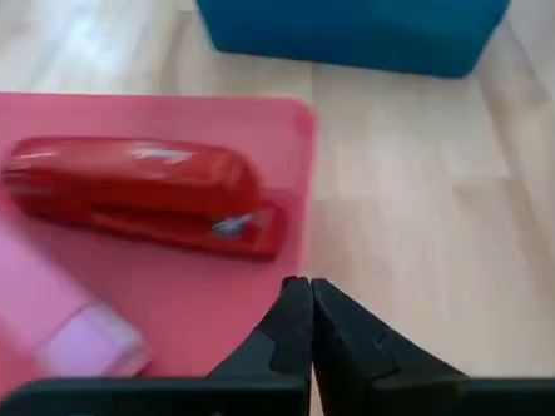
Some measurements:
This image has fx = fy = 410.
Q: How far off is the red stapler from whoever took this picture? Round it.
A: Approximately 0.22 m.
Q: What is the real-world size of the red stapler at its longest? Round it.
A: Probably 0.17 m.
